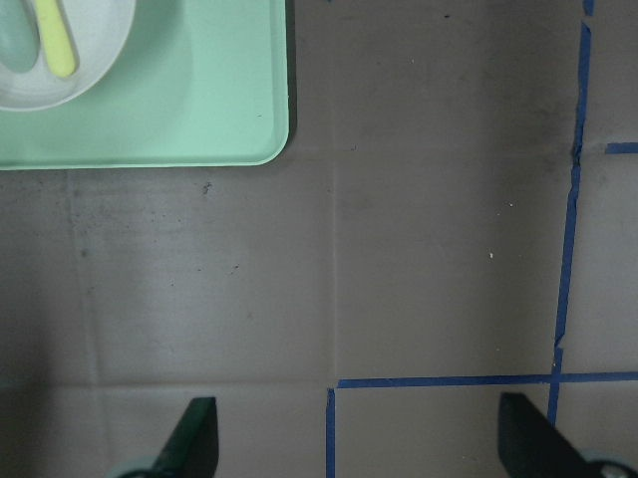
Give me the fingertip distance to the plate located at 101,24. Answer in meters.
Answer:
0.402 meters, roughly.
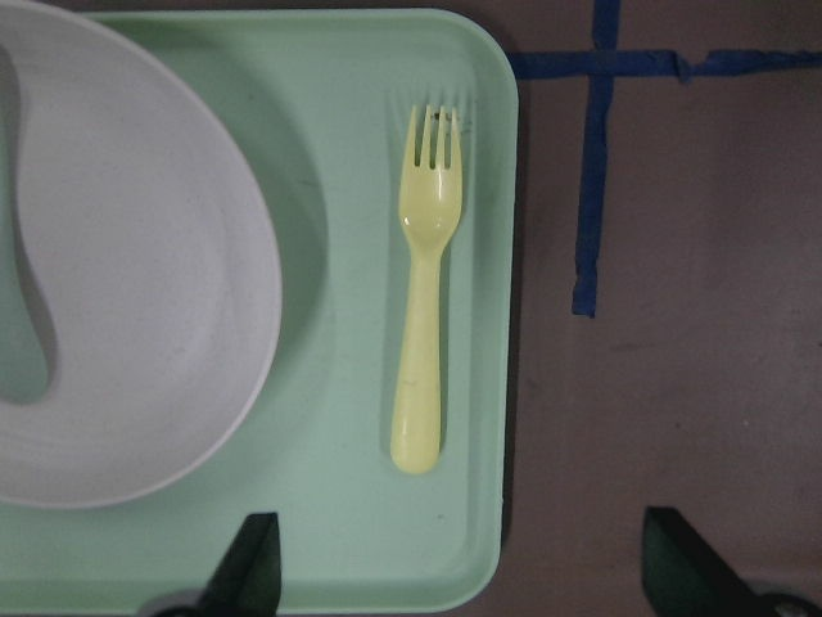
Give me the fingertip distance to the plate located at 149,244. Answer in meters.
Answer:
0.170 meters, roughly.
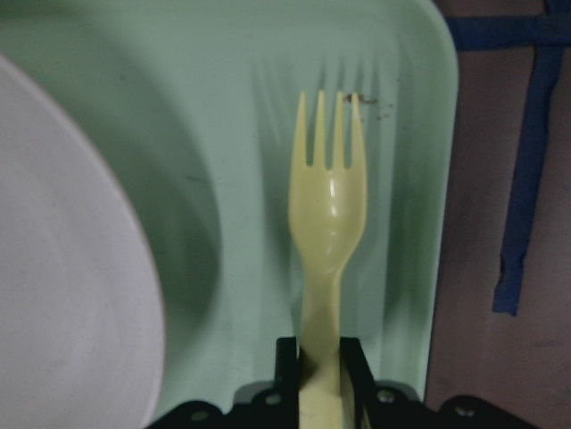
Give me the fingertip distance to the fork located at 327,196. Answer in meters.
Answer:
0.069 meters, roughly.
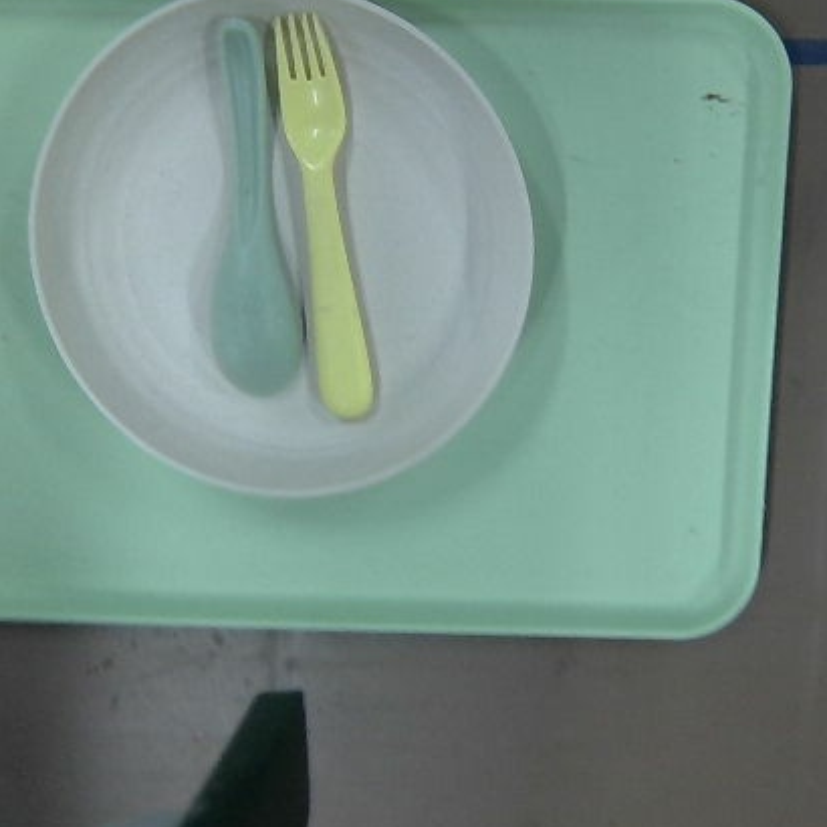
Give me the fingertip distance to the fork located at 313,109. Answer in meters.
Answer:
0.279 meters, roughly.
